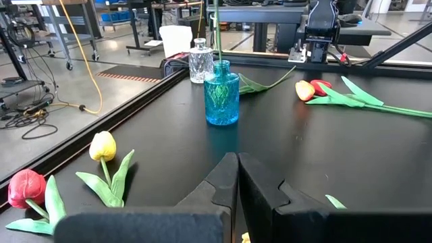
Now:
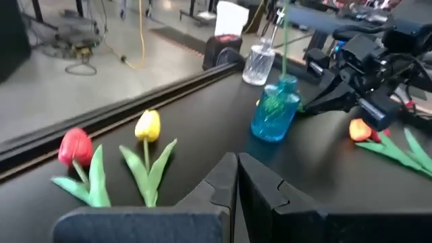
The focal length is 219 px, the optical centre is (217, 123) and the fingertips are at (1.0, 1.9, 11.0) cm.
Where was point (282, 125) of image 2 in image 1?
[232, 106]
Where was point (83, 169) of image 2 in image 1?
[39, 205]
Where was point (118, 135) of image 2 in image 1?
[74, 166]
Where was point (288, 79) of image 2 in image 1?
[221, 63]
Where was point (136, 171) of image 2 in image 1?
[97, 188]
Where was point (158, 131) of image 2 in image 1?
[114, 148]
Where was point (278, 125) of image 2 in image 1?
[228, 107]
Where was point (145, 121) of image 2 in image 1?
[97, 143]
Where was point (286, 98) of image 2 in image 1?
[226, 80]
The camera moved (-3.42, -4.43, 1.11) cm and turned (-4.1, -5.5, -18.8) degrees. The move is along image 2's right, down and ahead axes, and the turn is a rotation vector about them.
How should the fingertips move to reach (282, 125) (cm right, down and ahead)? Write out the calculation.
Same point in image 1: (232, 106)
Lens distortion: small
Without the rotation = (232, 106) rotated by (4.1, 5.5, 18.8) degrees = (261, 99)
Parallax in y = 99 - 125 = -26 px
Pixels from centre = 99 - 123 = -24 px
Depth = (focal length * move down - pixels from centre * move ahead) / parallax = (219 * (-4.43) - (-24) * 1.11) / (-26) = (-970.17 - (-26.64)) / (-26) = -943.53 / (-26) = 36.3 cm
Right of the camera = (x - centre x) * depth / focal length = (282 - 217) * 36.3 / 219 = 10.8 cm
Down from the camera = (y - centre y) * depth / focal length = (125 - 123) * 36.3 / 219 = 0.3 cm
From the fingertips = (right, down, depth) - fingertips = (10.8, 0.3, 36.3) - (1.0, 1.9, 11.0) = (9.8, -1.6, 25.3) cm
Between the fingers? no
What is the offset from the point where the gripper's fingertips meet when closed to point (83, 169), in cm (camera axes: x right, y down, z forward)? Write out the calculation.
Same point in image 1: (39, 205)
Lens distortion: small
Without the rotation = (39, 205) rotated by (4.1, 5.5, 18.8) degrees = (61, 130)
Parallax in y = 130 - 169 = -39 px
Pixels from centre = 130 - 123 = 7 px
Depth = (focal length * move down - pixels from centre * move ahead) / parallax = (219 * (-4.43) - 7 * 1.11) / (-39) = (-970.17 - 7.77) / (-39) = -977.94 / (-39) = 25.1 cm
Right of the camera ~ -15.6 cm
Down from the camera ~ 5.3 cm
From the fingertips = (right, down, depth) - fingertips = (-15.6, 5.3, 25.1) - (1.0, 1.9, 11.0) = (-16.6, 3.4, 14.1) cm
Between the fingers? no
